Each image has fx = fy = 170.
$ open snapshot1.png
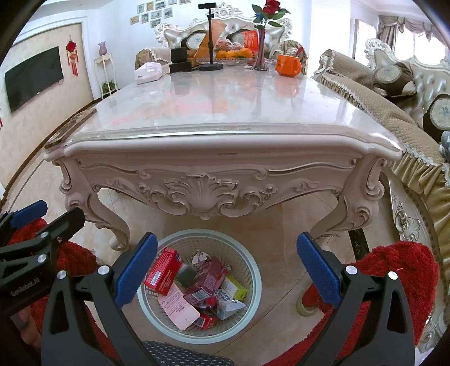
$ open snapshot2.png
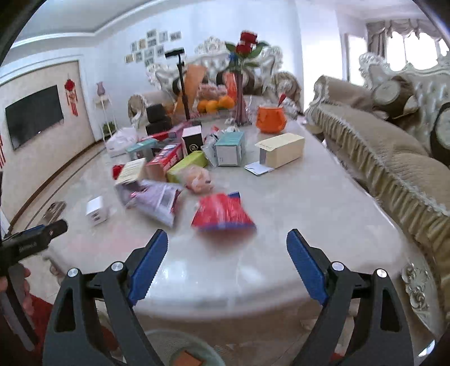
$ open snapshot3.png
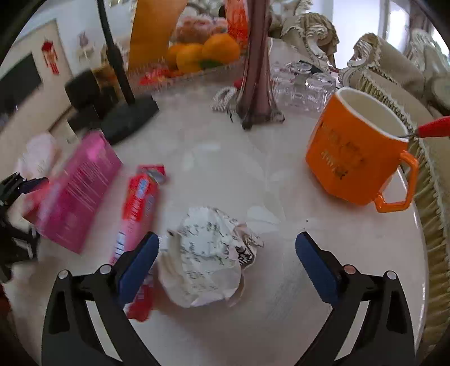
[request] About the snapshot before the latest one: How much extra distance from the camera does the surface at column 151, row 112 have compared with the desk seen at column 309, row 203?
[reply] The additional distance from the camera to the surface at column 151, row 112, beyond the desk seen at column 309, row 203, is 40.0 cm.
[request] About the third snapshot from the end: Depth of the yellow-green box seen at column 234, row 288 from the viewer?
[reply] The estimated depth of the yellow-green box seen at column 234, row 288 from the camera is 31.9 cm.
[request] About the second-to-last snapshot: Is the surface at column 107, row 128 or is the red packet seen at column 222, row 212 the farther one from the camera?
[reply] Measured from the camera, the farther of the surface at column 107, row 128 and the red packet seen at column 222, row 212 is the surface at column 107, row 128.
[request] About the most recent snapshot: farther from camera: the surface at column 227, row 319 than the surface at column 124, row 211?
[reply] No
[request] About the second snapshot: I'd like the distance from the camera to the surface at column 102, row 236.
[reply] The camera depth at the surface at column 102, row 236 is 20.6 cm.
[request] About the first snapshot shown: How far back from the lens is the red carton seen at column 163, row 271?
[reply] The red carton seen at column 163, row 271 appears at a camera distance of 29.6 cm.
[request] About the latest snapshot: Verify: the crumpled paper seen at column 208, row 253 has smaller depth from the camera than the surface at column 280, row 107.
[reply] Yes
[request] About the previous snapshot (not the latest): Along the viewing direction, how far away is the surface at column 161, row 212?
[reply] The camera depth at the surface at column 161, row 212 is 20.9 cm.
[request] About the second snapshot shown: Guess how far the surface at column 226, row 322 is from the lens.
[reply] As far as I can tell, the surface at column 226, row 322 is 12.6 cm from the camera.
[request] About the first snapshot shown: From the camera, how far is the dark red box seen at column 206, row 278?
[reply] Looking through the camera, the dark red box seen at column 206, row 278 is about 28.9 cm away.
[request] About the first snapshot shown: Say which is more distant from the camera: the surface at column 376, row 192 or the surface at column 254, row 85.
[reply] When the surface at column 376, row 192 and the surface at column 254, row 85 are compared by camera distance, the farther is the surface at column 254, row 85.
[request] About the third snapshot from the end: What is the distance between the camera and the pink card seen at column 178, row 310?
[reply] The pink card seen at column 178, row 310 sits 26.5 cm from the camera.
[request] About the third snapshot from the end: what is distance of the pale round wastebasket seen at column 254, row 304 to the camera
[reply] The distance from the camera to the pale round wastebasket seen at column 254, row 304 is 25.3 cm.
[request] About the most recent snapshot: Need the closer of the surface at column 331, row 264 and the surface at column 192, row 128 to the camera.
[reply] Looking at the surface at column 331, row 264 and the surface at column 192, row 128, what sits nearer the lens is the surface at column 331, row 264.
